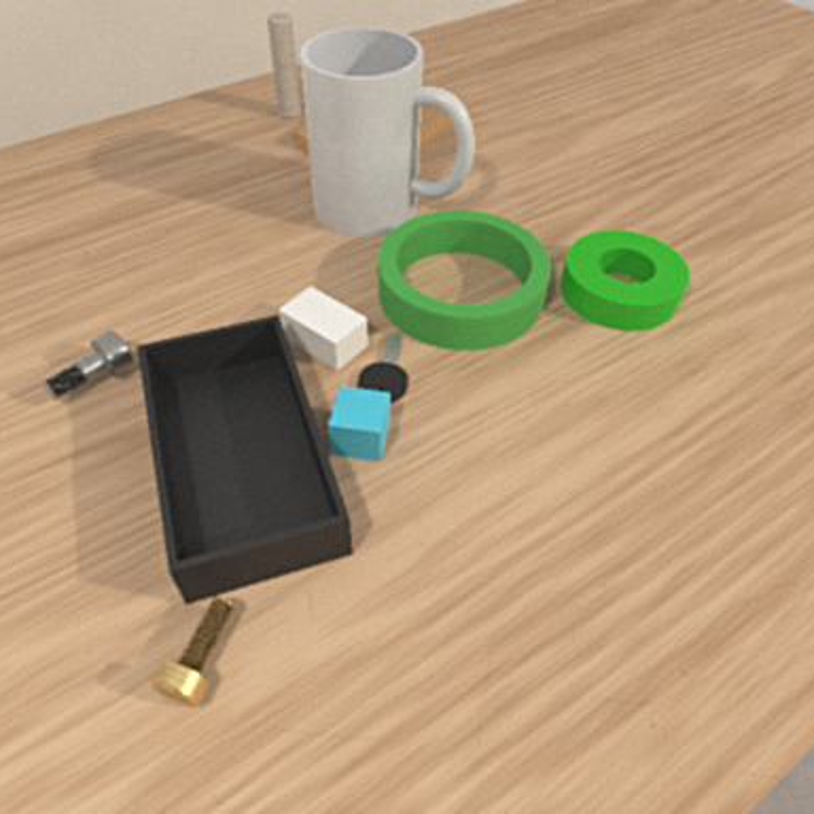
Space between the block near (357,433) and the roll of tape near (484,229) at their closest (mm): 60
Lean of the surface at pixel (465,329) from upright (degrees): 0
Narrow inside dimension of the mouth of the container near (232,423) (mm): 64
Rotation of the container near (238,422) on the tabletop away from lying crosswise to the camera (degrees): 70
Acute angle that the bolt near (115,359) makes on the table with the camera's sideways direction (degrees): 47
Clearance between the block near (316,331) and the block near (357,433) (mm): 32
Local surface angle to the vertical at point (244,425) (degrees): 90
